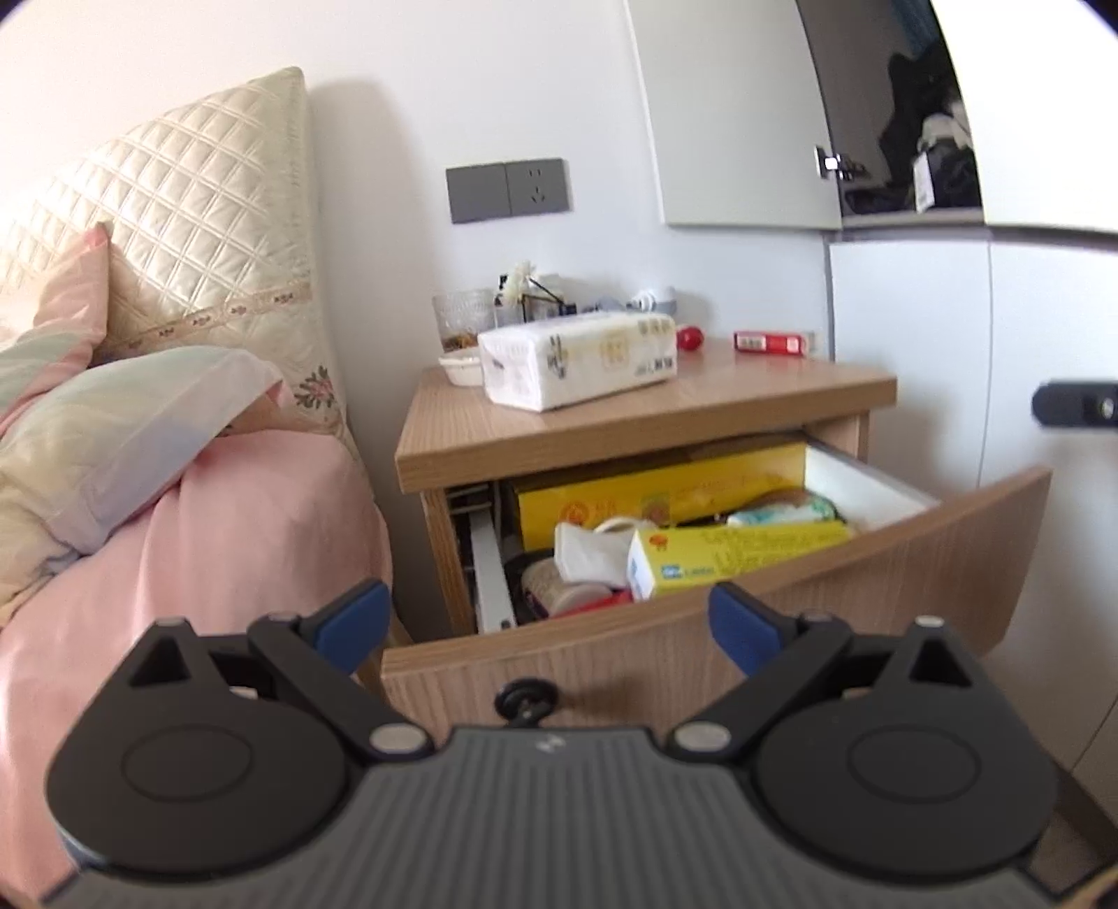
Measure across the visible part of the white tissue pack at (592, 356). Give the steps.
Physical size ~ 15.7 cm
Edges: (483, 375), (676, 343)
Apparent size = sqrt((676 - 483)**2 + (375 - 343)**2) = 196 px
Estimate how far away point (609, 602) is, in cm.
32.1
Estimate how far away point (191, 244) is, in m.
0.48
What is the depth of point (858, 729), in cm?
5.4
